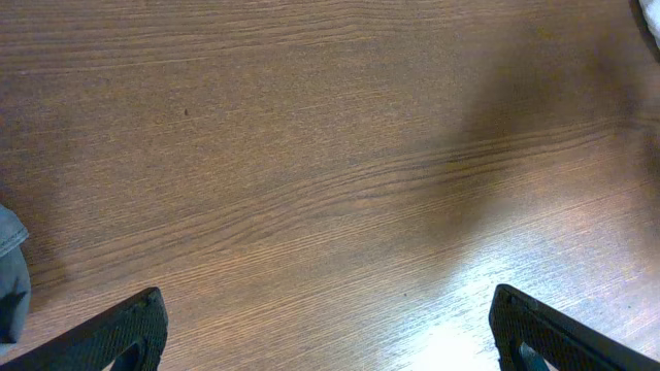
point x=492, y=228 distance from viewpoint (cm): 36.8
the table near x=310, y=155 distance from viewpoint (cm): 31.7
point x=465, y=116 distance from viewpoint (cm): 37.3
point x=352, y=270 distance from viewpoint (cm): 31.7
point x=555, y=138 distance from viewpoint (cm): 40.9
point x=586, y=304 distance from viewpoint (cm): 39.6
